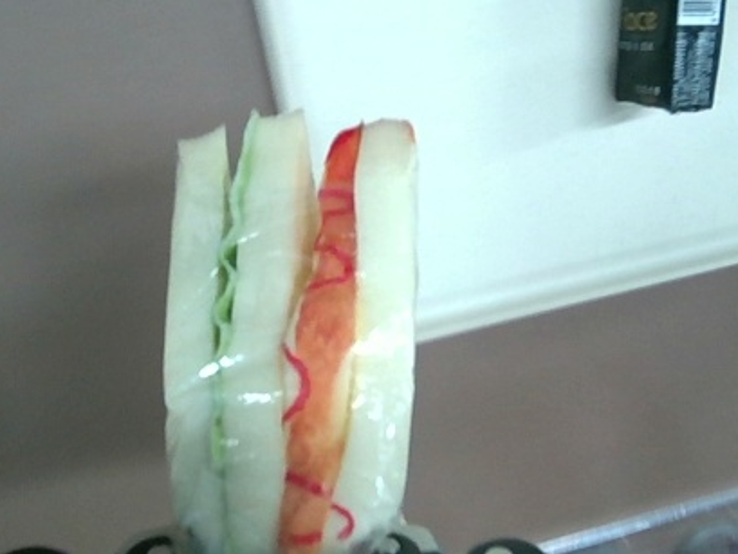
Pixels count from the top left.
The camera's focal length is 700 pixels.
Question: What's the depth of the sandwich at column 293, row 378 in this frame? I need it in cm.
Answer: 11.4 cm, roughly.

Question: How far back from the lens is pixel column 444, row 87? I need it in cm.
Answer: Approximately 34.7 cm.

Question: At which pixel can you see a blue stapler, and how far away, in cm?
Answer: I can't spot any blue stapler.

Question: I'm checking: the tray at column 525, row 13 further than 20 cm from the camera? True or false?
Answer: True

